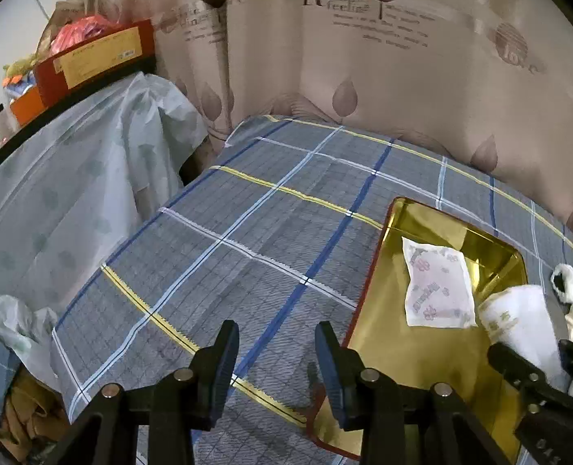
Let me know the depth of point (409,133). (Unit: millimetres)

It's 407 mm away.

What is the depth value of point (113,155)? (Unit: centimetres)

Estimated at 52.1 cm.

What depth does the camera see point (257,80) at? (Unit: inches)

Around 17.1 in.

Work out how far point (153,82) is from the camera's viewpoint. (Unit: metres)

0.557 m.

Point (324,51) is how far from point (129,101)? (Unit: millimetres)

Straight line: 502 mm.

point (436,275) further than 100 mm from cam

yes

